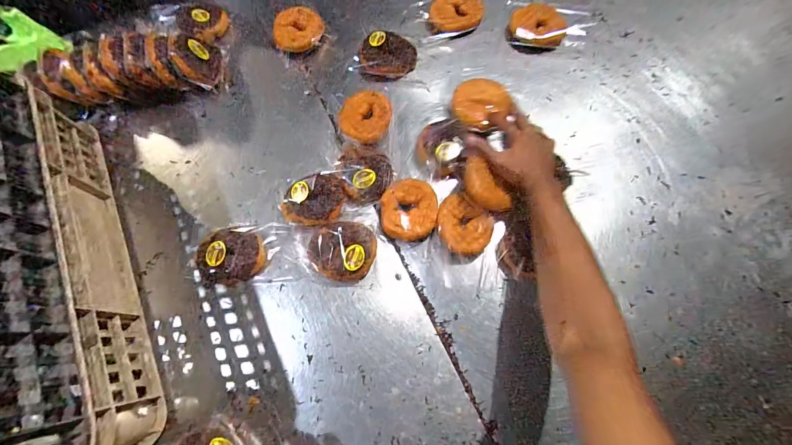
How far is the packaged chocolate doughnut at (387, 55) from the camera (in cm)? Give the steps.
Endpoints: (357, 56), (417, 56)
True span: about 11.7 cm
Span in pixels = 417 - 357 = 60 px
Focal length: about 350 px
Depth = focal length * true span / span in pixels = 350 * 11.7 / 60 = 68.2 cm
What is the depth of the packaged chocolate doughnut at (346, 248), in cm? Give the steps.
Endpoints: (307, 252), (376, 252)
True span: about 11.2 cm
Span in pixels = 376 - 307 = 69 px
Depth = focal length * true span / span in pixels = 350 * 11.2 / 69 = 56.8 cm
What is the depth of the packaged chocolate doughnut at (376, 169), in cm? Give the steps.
Endpoints: (341, 165), (391, 165)
True span: about 8.7 cm
Span in pixels = 391 - 341 = 50 px
Depth = focal length * true span / span in pixels = 350 * 8.7 / 50 = 60.9 cm
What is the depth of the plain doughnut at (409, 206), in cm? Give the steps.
Endpoints: (409, 178), (409, 242)
True span: about 10.8 cm
Span in pixels = 242 - 178 = 64 px
Depth = focal length * true span / span in pixels = 350 * 10.8 / 64 = 59.1 cm
